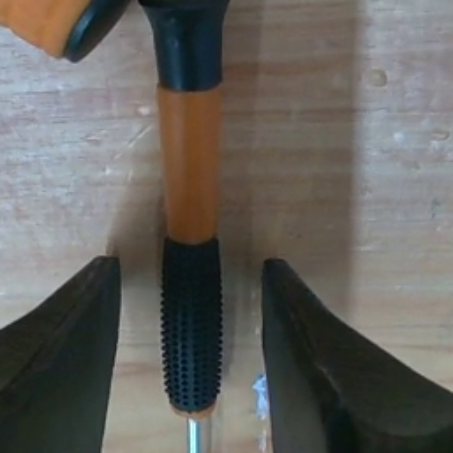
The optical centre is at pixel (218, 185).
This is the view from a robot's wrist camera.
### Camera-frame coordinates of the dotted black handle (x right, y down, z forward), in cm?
[-0.6, 1.7, 13.8]

